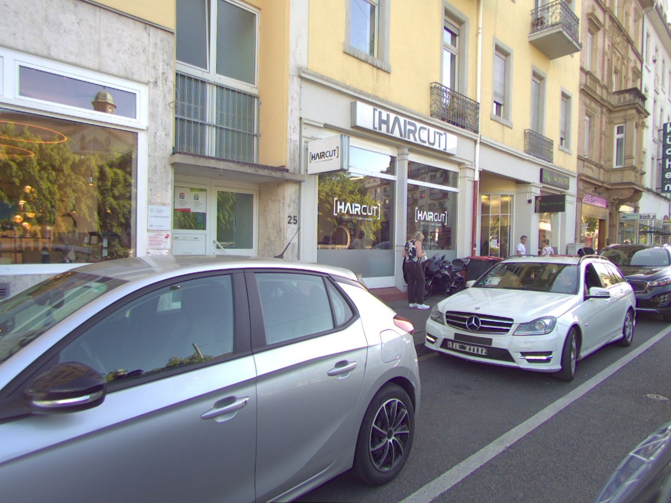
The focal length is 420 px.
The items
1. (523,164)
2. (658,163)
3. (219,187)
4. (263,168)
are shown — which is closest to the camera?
(263,168)

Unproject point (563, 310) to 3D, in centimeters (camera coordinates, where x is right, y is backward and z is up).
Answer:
(263, -504, -66)

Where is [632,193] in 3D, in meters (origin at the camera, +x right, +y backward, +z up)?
(14.63, -21.63, 2.78)

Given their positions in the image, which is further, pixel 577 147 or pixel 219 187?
pixel 577 147

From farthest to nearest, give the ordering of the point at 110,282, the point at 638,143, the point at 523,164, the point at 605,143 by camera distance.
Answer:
the point at 638,143 > the point at 605,143 > the point at 523,164 > the point at 110,282

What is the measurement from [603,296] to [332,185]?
1080 centimetres

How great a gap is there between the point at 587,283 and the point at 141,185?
668cm

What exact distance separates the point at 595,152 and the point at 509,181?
7.85 metres

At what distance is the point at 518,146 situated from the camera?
14411mm

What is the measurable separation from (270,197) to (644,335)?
7057mm

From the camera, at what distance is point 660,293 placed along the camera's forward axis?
358 inches

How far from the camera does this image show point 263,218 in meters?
8.16

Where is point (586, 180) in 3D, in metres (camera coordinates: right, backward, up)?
(11.16, -19.40, 3.05)

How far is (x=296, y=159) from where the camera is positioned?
7772mm

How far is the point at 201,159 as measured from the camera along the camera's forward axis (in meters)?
6.18

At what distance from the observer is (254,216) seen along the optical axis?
804 cm

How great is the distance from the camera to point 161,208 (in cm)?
603

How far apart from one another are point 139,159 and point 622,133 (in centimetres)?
2416

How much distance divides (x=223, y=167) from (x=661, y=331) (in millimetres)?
8358

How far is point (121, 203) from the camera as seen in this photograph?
22.7ft

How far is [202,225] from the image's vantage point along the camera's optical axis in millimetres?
7363

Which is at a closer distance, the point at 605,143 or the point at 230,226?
the point at 230,226

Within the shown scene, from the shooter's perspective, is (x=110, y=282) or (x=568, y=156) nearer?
(x=110, y=282)
